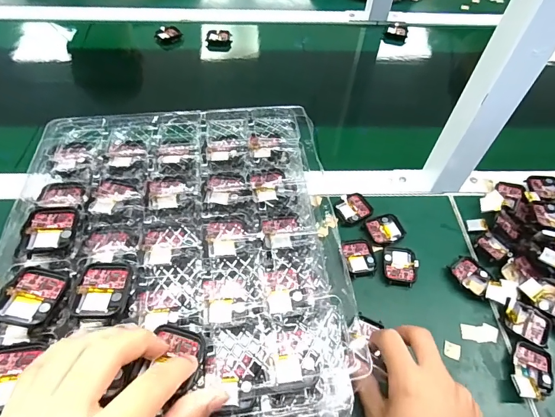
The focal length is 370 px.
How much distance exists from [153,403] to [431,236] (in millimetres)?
367

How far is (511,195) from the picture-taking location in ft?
1.55

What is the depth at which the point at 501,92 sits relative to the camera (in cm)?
35.8

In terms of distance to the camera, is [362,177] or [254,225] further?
[362,177]

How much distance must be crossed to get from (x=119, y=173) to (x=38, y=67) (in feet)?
2.84

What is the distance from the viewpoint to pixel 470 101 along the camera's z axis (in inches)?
15.22

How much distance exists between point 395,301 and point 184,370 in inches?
10.06

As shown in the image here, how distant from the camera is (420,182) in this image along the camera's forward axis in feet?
1.59

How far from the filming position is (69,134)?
0.38 metres

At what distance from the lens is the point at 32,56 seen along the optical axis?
3.089 ft

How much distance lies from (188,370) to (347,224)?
0.28m

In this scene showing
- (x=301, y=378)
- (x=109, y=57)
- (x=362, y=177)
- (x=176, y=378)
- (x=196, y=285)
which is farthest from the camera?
(x=109, y=57)

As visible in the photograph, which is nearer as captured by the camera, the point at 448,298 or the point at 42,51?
the point at 448,298

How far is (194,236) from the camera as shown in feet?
1.01

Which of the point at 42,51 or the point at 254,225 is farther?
the point at 42,51

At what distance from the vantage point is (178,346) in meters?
0.25

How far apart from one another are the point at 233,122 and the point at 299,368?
25.4 cm

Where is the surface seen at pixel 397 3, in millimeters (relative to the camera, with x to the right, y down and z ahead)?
(267, -454, 813)

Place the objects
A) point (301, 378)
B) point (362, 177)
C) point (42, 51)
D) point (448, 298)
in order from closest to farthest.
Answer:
point (301, 378) < point (448, 298) < point (362, 177) < point (42, 51)

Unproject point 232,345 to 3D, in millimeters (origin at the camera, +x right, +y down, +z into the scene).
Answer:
(-32, 96, 259)

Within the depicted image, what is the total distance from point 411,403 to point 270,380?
0.11 metres

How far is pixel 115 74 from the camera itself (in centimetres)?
111.6

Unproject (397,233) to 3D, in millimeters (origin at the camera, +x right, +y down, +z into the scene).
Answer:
(143, 29, 438)
